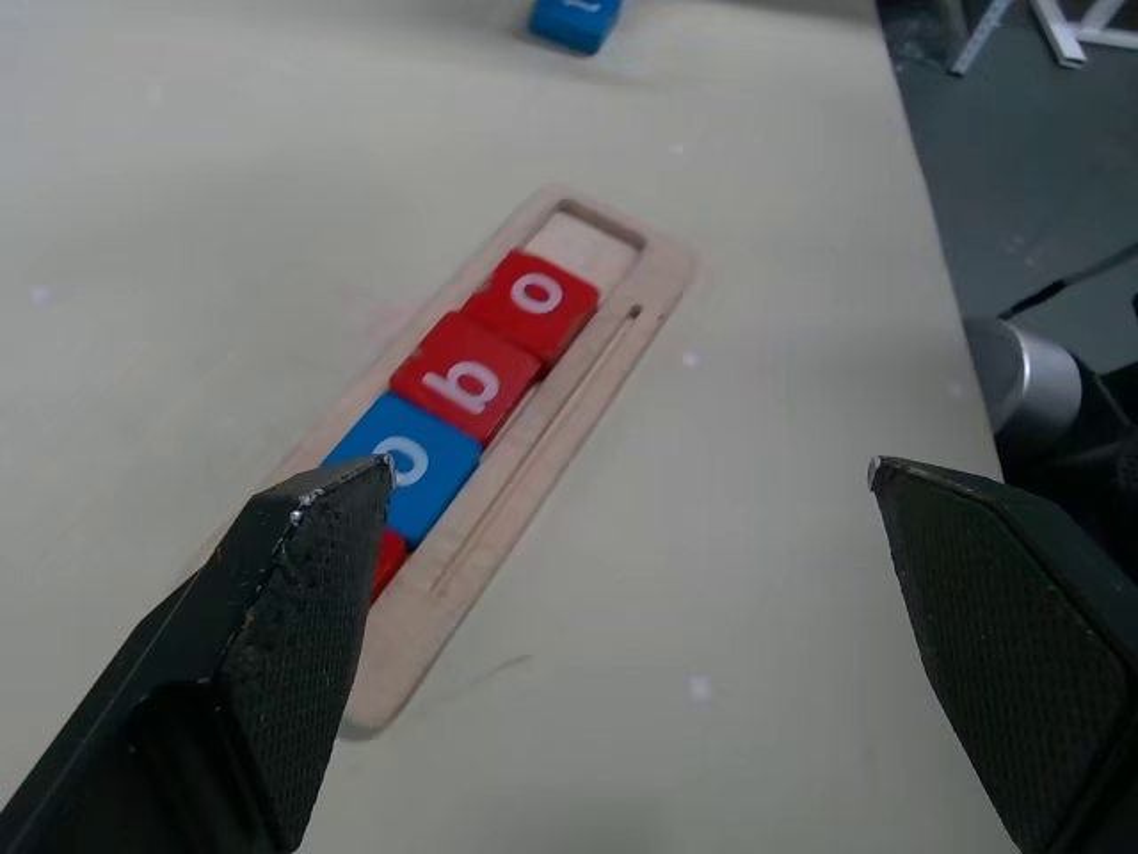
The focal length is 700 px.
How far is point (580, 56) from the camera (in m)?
0.268
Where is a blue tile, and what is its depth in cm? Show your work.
Location: (436, 454)
Edges: (360, 421), (450, 499)
Apparent span = sqrt((450 - 360)**2 + (499 - 421)**2) = 119 px
True span ~ 3.1 cm
Depth = focal length * true span / apparent span = 700 * 3.1 / 119 = 18.2 cm
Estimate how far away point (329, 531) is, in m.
0.080
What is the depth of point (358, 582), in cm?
8.9
